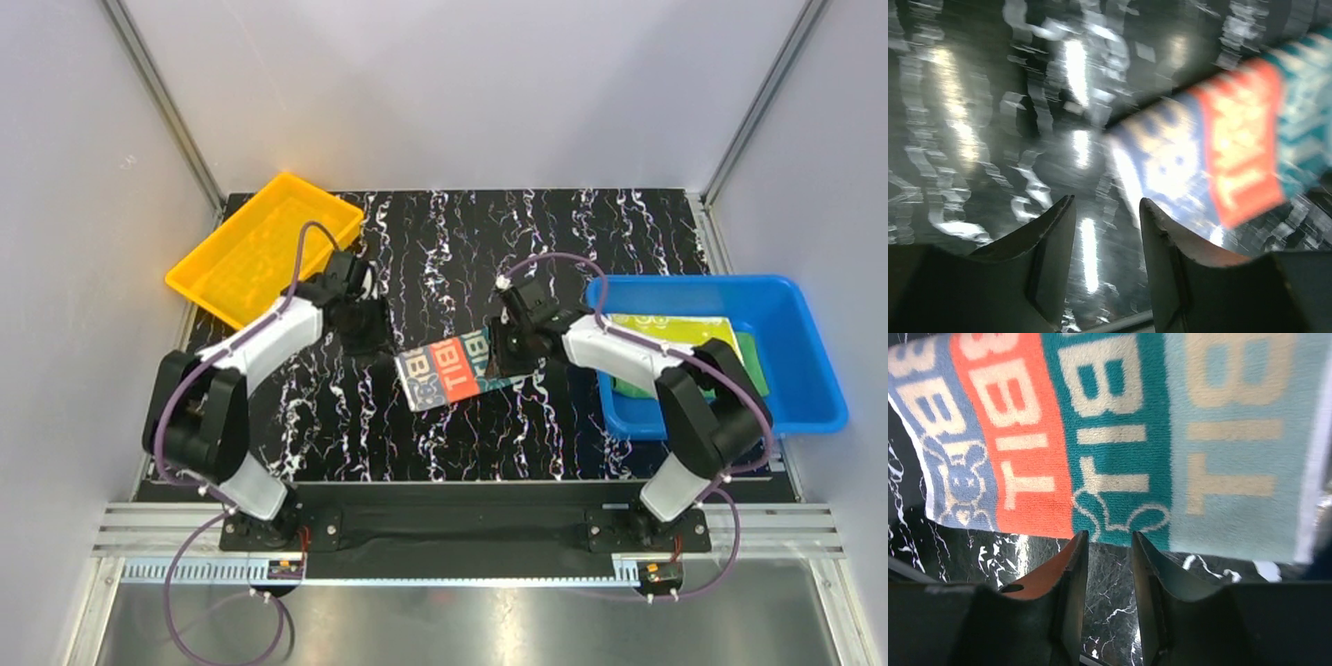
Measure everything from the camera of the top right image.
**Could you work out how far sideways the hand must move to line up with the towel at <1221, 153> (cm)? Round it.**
Best guess: 9 cm to the right.

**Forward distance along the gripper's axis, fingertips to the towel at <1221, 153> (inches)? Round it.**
Something like 3 in.

